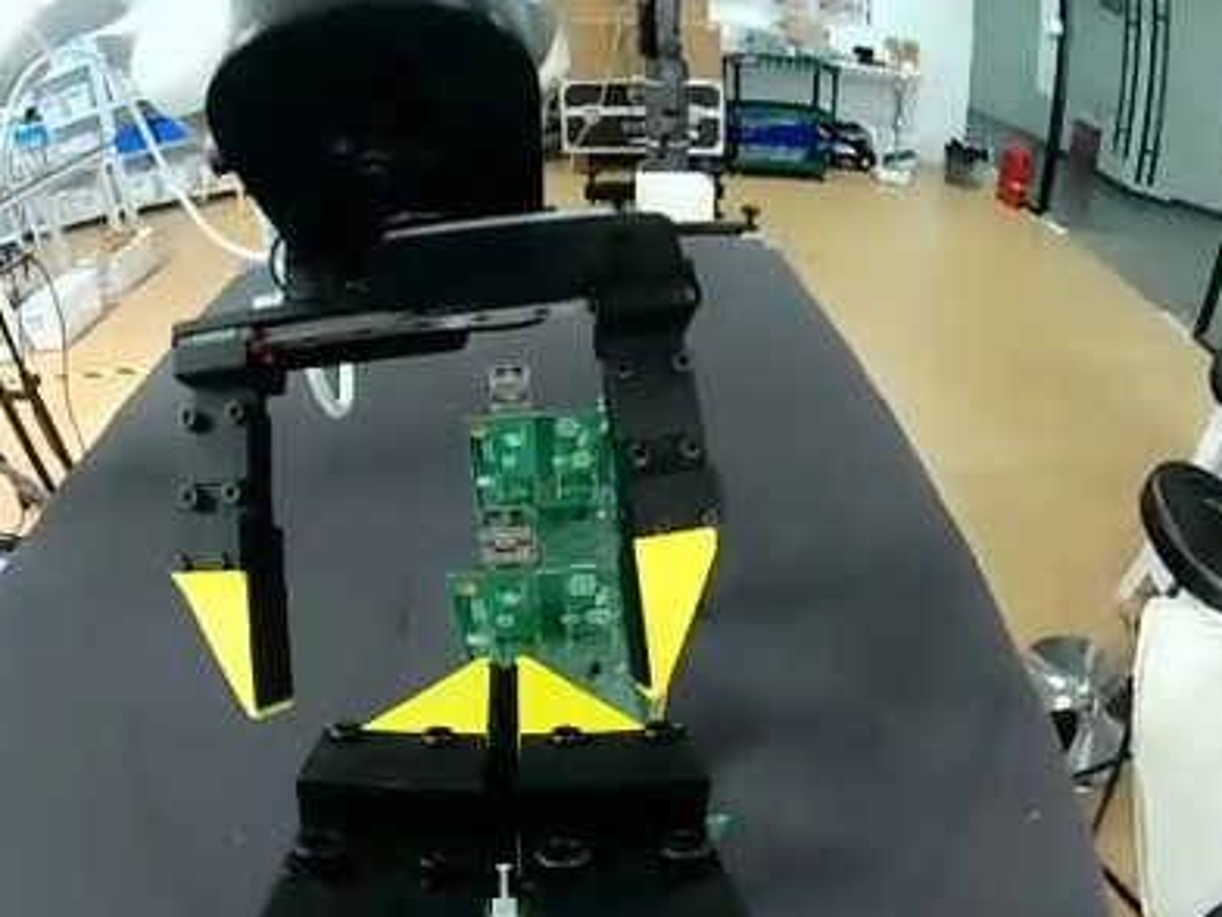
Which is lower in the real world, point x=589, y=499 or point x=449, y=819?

Point x=589, y=499 is lower.

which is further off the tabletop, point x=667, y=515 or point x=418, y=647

Point x=667, y=515 is higher.

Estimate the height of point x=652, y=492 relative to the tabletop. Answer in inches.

It's 7.3 in up.

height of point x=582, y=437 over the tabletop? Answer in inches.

It's 5.3 in up.

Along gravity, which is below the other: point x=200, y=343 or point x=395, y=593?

Point x=395, y=593 is lower.

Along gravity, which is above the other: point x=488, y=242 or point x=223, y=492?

It's point x=488, y=242.

